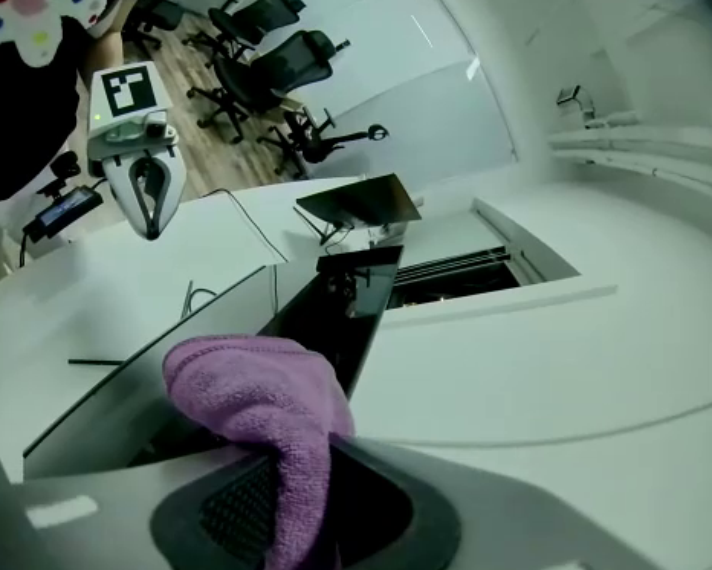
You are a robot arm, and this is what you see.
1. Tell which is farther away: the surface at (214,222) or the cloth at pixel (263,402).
the surface at (214,222)
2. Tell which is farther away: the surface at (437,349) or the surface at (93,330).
the surface at (437,349)
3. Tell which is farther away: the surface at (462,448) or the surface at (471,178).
the surface at (471,178)
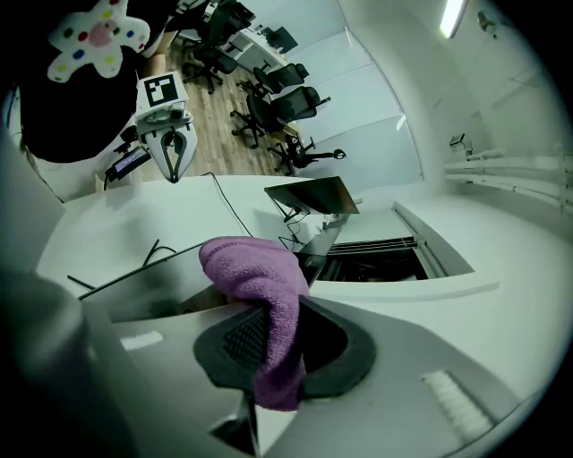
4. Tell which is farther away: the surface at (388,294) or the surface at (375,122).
the surface at (375,122)
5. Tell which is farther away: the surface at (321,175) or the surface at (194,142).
the surface at (321,175)
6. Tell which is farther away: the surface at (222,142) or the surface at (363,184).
the surface at (363,184)
